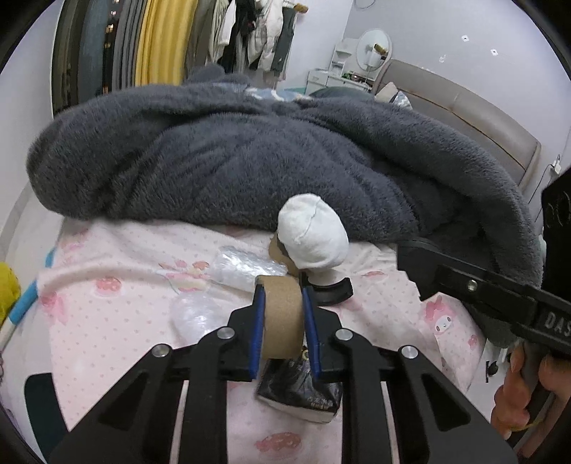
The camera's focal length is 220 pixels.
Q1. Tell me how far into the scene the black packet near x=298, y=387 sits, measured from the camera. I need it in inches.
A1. 4.5 inches

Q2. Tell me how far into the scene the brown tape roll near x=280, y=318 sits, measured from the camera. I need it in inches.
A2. 4.1 inches

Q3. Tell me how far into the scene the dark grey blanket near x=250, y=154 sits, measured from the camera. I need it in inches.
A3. 8.9 inches

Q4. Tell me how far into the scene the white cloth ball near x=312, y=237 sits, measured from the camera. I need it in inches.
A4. 7.0 inches

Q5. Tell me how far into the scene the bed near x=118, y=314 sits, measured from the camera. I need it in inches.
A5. 5.2 inches

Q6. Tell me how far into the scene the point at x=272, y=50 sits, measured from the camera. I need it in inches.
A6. 54.4 inches

